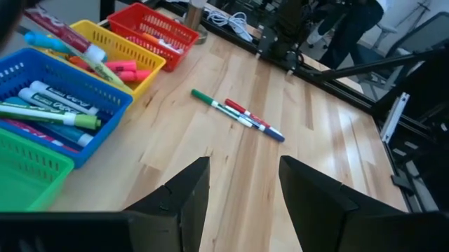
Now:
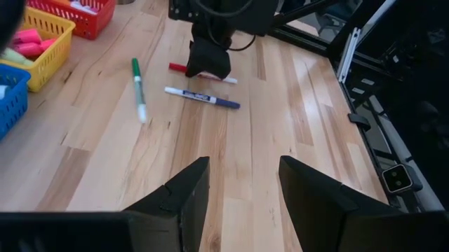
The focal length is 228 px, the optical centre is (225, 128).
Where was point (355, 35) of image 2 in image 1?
[403, 99]
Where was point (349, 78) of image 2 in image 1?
[392, 139]
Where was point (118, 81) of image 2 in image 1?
[188, 111]
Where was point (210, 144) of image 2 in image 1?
[261, 182]
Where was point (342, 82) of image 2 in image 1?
[386, 142]
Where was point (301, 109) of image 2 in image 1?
[345, 162]
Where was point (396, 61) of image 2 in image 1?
[445, 129]
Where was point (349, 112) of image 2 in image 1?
[392, 174]
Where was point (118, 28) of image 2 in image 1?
[190, 64]
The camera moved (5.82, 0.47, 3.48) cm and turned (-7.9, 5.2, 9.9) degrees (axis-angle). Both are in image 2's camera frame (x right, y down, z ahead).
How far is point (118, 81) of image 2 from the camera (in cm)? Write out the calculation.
Match in image 1: (188, 111)
Lens distortion: small
Corrected for the turn = (188, 111) rotated by (7.9, -5.2, -9.9) degrees = (160, 87)
Parallax in x = 160 - 118 = 42 px
Pixels from centre = 160 - 225 = -65 px
Depth = (focal length · move right - pixels from centre · move ahead) / parallax = (228 · 5.82 - (-65) · 3.48) / 42 = (1326.96 - (-226.2)) / 42 = 1553.16 / 42 = 37.0 cm
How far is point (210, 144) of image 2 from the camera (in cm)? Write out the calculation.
Match in image 1: (261, 182)
Lens distortion: small
Corrected for the turn = (261, 182) rotated by (7.9, -5.2, -9.9) degrees = (245, 144)
Parallax in x = 245 - 210 = 35 px
Pixels from centre = 245 - 225 = 20 px
Depth = (focal length · move right - pixels from centre · move ahead) / parallax = (228 · 5.82 - 20 · 3.48) / 35 = (1326.96 - 69.6) / 35 = 1257.36 / 35 = 35.9 cm
